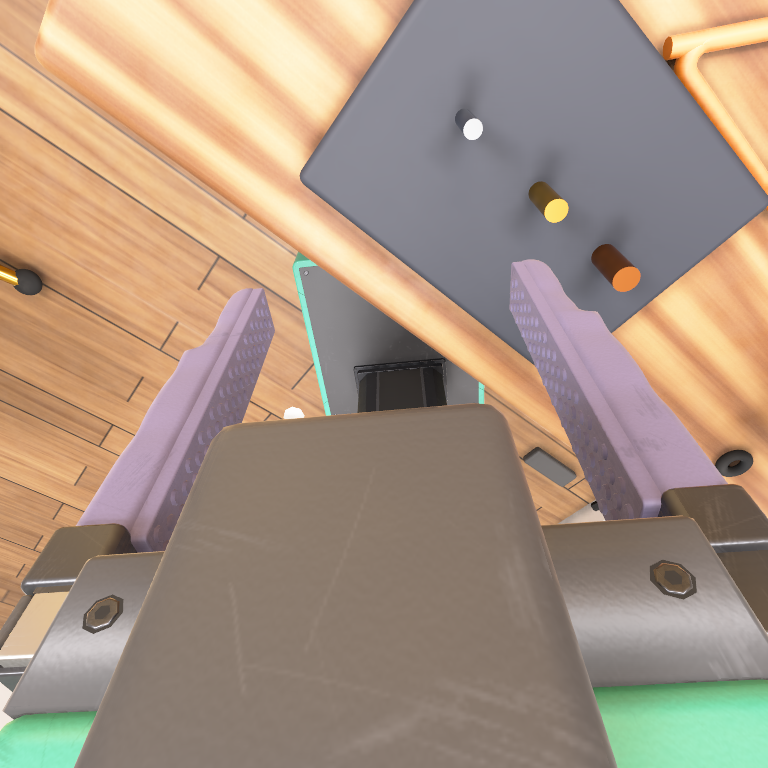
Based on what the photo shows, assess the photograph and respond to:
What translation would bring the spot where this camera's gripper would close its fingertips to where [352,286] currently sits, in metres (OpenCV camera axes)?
(-0.030, -0.061, 0.287)

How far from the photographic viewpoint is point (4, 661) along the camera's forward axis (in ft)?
0.217

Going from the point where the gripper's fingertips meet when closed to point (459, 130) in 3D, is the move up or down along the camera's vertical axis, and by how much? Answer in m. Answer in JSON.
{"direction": "up", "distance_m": 0.151}

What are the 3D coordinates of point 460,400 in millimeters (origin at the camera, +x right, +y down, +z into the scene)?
(187, 40, 1207)

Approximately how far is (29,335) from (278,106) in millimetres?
1370

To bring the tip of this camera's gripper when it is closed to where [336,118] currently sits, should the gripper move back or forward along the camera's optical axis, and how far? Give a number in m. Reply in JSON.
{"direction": "forward", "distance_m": 0.185}

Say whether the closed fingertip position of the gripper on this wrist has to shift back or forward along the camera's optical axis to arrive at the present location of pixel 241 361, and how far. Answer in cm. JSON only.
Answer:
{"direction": "back", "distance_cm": 3.0}

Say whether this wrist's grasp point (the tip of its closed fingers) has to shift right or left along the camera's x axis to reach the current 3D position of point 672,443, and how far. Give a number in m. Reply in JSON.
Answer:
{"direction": "right", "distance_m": 0.049}

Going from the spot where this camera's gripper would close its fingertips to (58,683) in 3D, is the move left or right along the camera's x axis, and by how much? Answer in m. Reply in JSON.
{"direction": "left", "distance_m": 0.037}

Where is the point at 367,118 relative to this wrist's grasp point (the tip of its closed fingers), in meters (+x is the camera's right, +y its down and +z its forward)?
(-0.013, -0.158, 0.180)

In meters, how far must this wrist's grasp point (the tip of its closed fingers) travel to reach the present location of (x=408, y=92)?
0.242

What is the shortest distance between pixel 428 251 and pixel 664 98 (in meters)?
0.191

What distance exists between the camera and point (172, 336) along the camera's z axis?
1383 millimetres

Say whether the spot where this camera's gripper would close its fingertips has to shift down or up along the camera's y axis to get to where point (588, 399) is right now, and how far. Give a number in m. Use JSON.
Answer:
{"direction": "down", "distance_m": 0.032}

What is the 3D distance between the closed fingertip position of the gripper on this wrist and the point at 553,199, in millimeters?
224

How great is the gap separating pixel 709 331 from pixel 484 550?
1.779 feet

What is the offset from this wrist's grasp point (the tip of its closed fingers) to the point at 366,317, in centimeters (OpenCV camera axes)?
(-4.0, -11.6, 90.8)

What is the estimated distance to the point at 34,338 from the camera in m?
1.388

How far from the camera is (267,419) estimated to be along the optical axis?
5.118ft

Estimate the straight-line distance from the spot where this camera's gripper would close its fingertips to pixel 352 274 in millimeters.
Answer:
289
